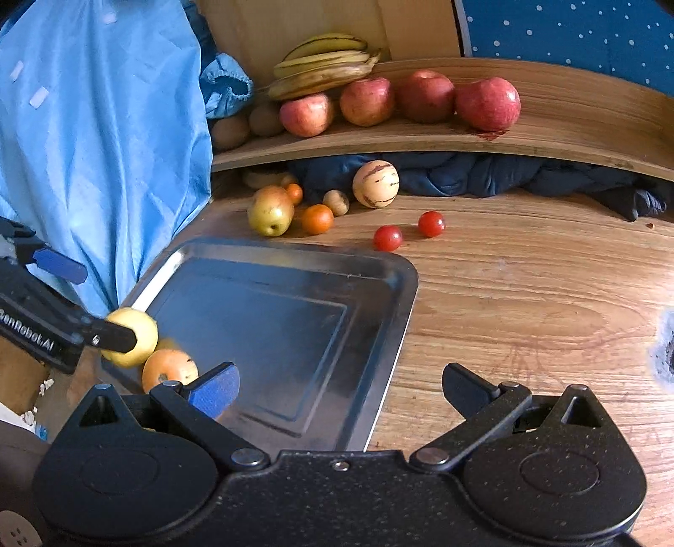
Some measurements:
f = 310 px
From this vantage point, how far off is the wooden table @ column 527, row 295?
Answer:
Roughly 20.9 cm.
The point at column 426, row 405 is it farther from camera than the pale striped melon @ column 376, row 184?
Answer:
no
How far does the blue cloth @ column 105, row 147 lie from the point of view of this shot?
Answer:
28.5 cm or so.
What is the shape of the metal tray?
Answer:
Rectangular with rounded corners
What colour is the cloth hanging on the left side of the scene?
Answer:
The cloth hanging on the left is light blue.
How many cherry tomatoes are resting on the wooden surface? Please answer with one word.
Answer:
Two
